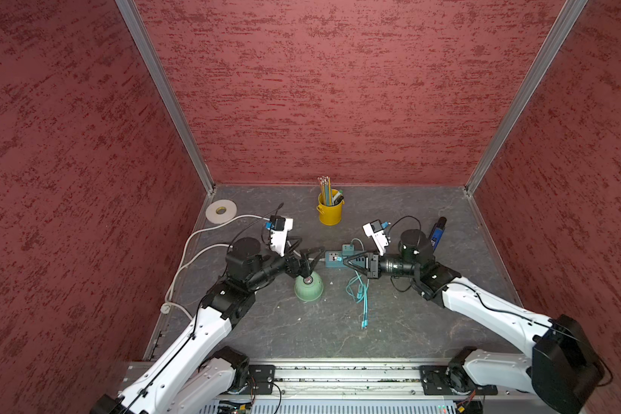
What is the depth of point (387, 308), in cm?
89.1
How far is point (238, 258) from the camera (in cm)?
53.6
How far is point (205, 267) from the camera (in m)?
0.98
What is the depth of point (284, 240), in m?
0.63
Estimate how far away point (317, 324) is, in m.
0.85
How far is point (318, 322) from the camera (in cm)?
86.1
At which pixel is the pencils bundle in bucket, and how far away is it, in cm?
(326, 200), 104.2 cm
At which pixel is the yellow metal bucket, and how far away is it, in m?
(330, 215), 1.061 m
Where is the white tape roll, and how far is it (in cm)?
(215, 214), 112.0 cm
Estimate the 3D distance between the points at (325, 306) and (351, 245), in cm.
21.8
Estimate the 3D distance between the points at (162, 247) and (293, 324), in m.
0.51
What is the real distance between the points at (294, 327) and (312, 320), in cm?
6.0
